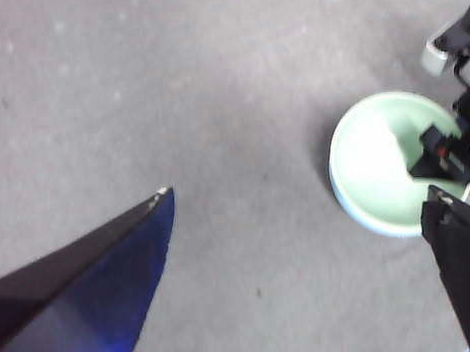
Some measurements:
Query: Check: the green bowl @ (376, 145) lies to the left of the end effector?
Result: no
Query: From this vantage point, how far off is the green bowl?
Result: approximately 53.0 cm
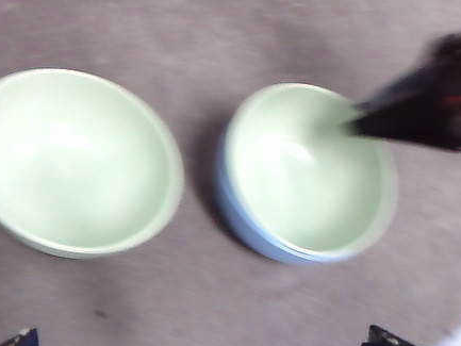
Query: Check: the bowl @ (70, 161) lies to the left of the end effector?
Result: yes
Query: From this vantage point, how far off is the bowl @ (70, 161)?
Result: approximately 37.1 cm
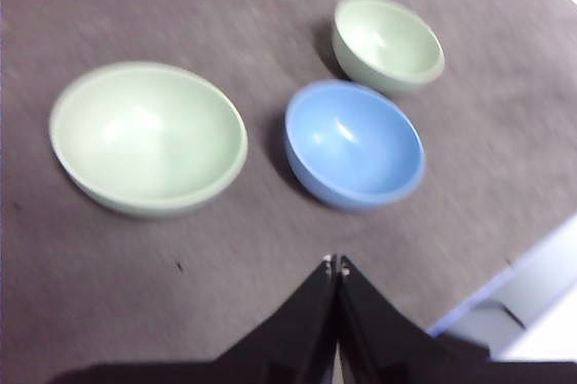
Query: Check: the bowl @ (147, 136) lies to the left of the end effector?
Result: yes
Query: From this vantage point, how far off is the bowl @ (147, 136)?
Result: approximately 40.9 cm
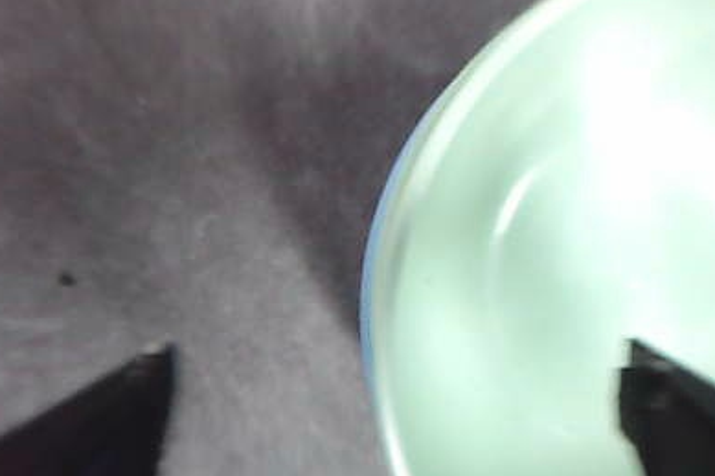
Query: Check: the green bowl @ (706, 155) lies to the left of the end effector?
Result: no
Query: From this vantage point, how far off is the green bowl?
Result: approximately 22.2 cm
